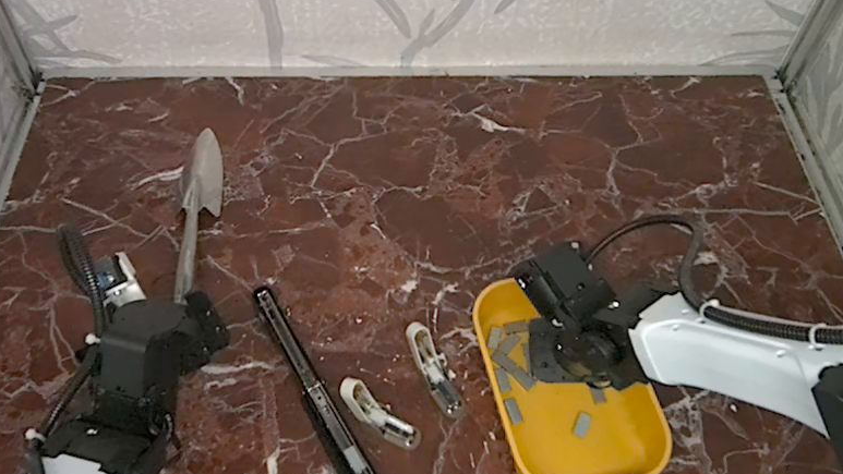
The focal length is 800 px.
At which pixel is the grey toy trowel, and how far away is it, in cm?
(205, 187), 107.4 cm
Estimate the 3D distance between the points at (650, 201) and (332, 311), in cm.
46.3
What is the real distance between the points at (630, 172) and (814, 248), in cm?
24.8
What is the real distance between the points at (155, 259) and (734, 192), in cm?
78.3
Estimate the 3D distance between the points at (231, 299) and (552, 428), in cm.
40.8
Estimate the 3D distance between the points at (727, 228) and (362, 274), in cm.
49.2
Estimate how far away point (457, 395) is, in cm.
90.8
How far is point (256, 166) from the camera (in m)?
1.124
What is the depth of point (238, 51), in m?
1.250
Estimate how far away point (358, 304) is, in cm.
99.4
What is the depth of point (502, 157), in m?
1.144
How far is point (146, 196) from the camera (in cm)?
109.5
